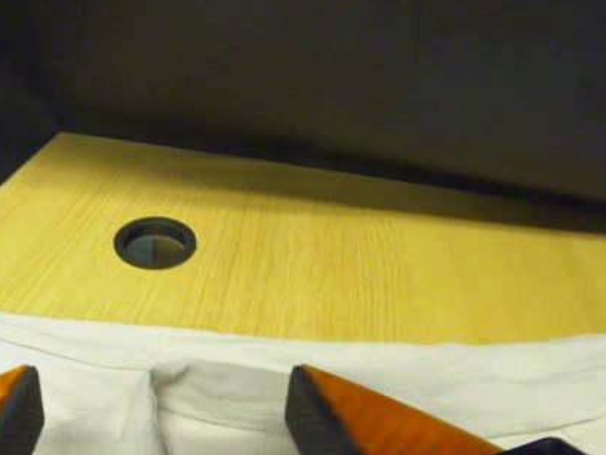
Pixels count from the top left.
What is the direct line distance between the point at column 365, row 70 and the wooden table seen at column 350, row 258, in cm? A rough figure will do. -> The real-world distance between the point at column 365, row 70 and the wooden table seen at column 350, row 258 is approximately 13cm.
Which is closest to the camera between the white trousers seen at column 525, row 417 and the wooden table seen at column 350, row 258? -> Looking at the white trousers seen at column 525, row 417 and the wooden table seen at column 350, row 258, the camera sits closer to the white trousers.
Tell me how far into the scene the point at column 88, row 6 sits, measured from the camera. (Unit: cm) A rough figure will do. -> The distance between the lens and the point at column 88, row 6 is 23cm.
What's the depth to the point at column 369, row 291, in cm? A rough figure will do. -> The range from the camera to the point at column 369, row 291 is 29cm.
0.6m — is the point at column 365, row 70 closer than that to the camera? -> Yes.
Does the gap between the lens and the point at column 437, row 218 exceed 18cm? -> Yes.
